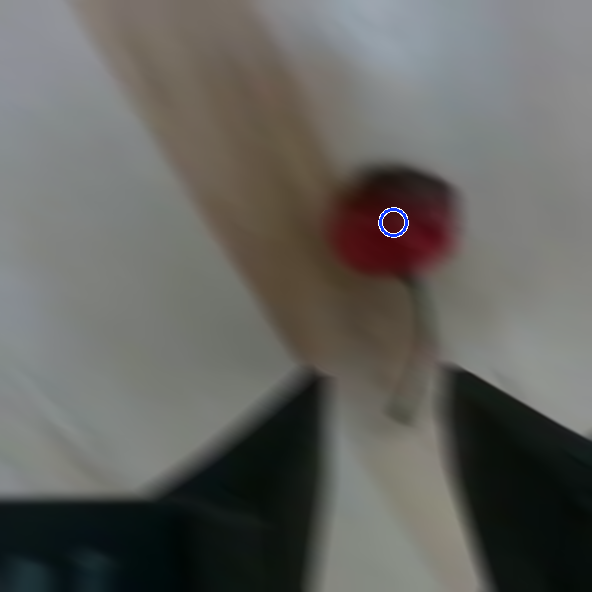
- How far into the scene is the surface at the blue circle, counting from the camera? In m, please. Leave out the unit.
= 0.091
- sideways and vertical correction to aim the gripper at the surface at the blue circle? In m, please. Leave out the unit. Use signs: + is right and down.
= +0.000, -0.037
